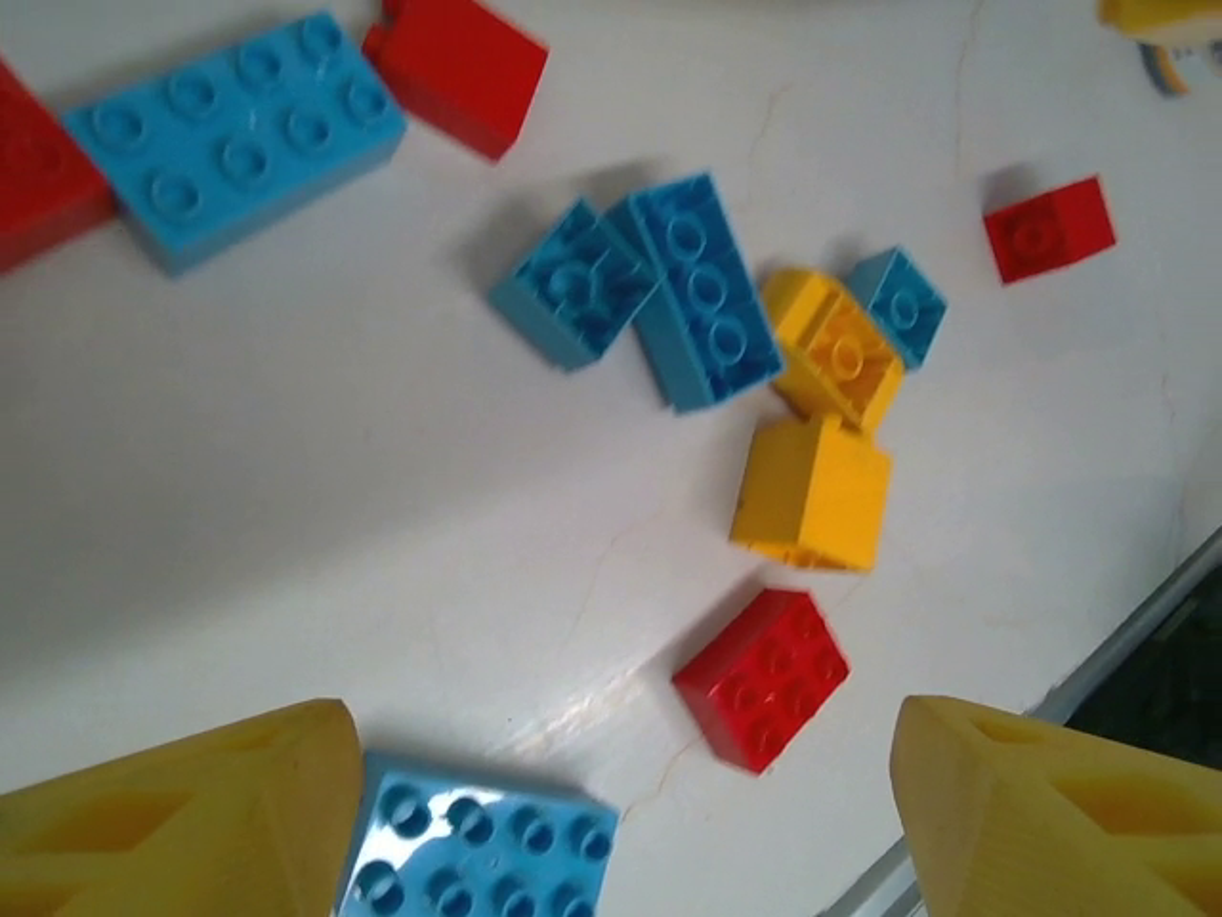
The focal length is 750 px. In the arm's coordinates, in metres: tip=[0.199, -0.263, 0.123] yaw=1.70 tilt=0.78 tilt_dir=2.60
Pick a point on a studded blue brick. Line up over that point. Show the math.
Studded blue brick: at (478, 851)
Going straight down, the gripper lands at: (395, 652)
Gap right in the picture ≈ 0.015 m
Gap up in the picture ≈ -0.044 m
Picture right, in the arm's axes = (cos(yaw), sin(yaw)) = (cos(1.70), sin(1.70)) = (-0.129, 0.992)
Picture up, in the arm's axes = (-sin(yaw), cos(yaw)) = (-0.992, -0.129)
Move = gap right × picture right + gap up × picture up = 0.015 × (-0.129, 0.992) + (-0.044) × (-0.992, -0.129) = (0.042, 0.021) m
Target = tip + move = (0.199, -0.263) + (0.042, 0.021) = (0.241, -0.242) m
Length of the move = √(0.042² + 0.021²) = 0.047 m
Lined up before the move (within 0.02 m)? 0.047 ≥ 0.02, so no
